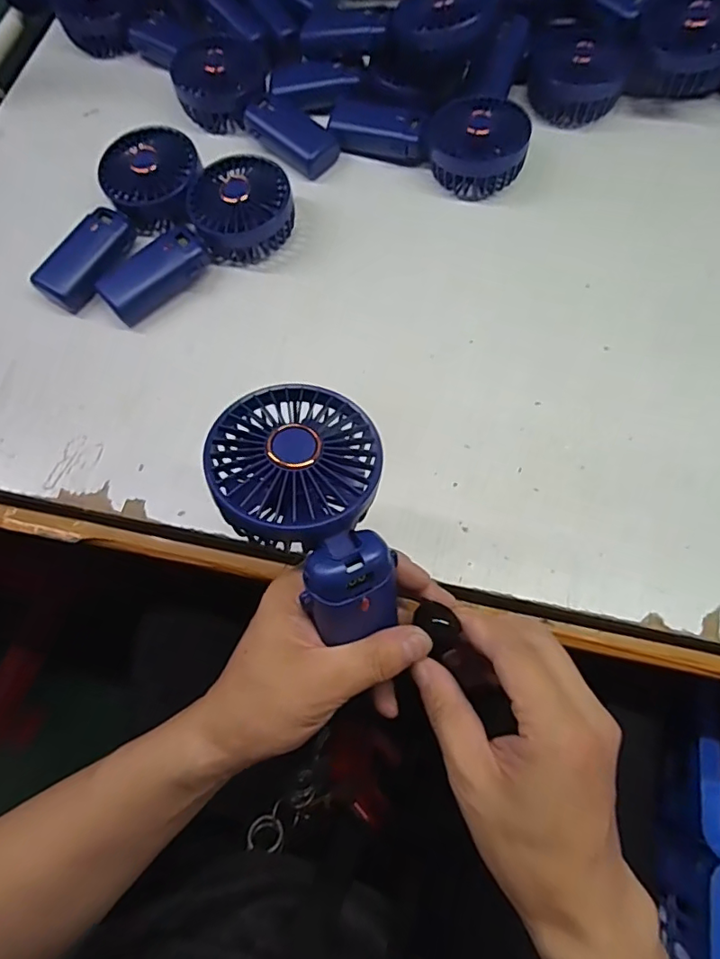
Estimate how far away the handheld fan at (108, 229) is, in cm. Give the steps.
Opposite edges: (178, 131), (69, 312)
Real size: about 18.2 cm
Apparent size = sqrt((178 - 69)^2 + (312 - 131)^2) = 211 px
Focal length: about 540 px
Distance = focal length * real size / apparent size = 540 * 18.2 / 211 = 46.6 cm
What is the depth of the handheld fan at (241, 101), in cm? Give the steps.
Opposite edges: (191, 43), (309, 179)
Real size: about 17.0 cm
Apparent size = sqrt((309 - 191)^2 + (179 - 43)^2) = 180 px
Distance = focal length * real size / apparent size = 540 * 17.0 / 180 = 51.0 cm
